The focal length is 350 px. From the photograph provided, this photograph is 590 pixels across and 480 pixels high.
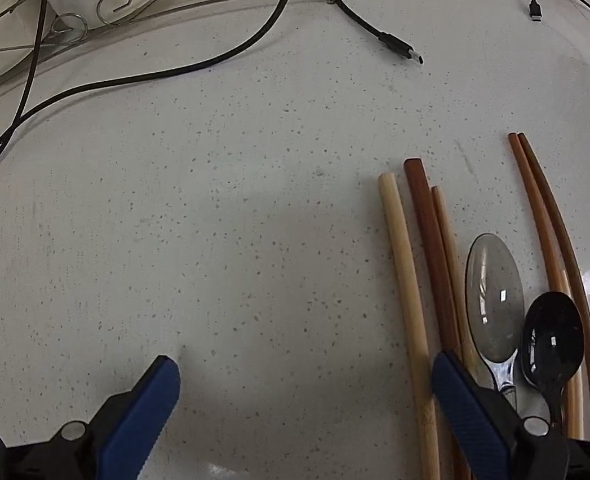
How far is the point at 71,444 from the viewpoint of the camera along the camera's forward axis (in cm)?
5.9

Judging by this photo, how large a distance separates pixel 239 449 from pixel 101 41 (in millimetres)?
266

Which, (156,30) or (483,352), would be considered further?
(156,30)

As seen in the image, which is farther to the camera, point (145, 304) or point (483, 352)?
point (145, 304)

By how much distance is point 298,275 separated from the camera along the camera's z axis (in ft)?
0.429

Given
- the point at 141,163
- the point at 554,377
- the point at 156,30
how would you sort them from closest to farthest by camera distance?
1. the point at 554,377
2. the point at 141,163
3. the point at 156,30

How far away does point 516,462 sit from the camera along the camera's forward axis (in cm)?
5.5

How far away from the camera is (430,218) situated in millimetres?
131

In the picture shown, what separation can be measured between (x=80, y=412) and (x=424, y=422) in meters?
0.140

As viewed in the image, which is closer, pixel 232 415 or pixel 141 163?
pixel 232 415

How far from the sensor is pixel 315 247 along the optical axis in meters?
0.134

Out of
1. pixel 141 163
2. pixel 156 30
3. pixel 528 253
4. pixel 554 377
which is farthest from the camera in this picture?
pixel 156 30

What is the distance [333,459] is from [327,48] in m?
0.199

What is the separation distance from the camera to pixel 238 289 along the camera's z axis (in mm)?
130

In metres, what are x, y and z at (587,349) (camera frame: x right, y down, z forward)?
(0.135, 0.048, 0.111)

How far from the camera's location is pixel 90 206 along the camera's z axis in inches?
5.74

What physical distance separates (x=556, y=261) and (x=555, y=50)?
189mm

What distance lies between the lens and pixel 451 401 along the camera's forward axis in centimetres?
9.2

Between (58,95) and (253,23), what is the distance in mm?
129

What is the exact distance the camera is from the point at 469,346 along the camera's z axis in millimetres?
114

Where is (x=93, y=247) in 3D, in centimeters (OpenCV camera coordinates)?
(-9.2, 0.2, 13.8)

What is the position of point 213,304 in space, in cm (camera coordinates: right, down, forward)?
(-3.1, 2.4, 12.8)

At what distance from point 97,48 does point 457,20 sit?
0.251 meters
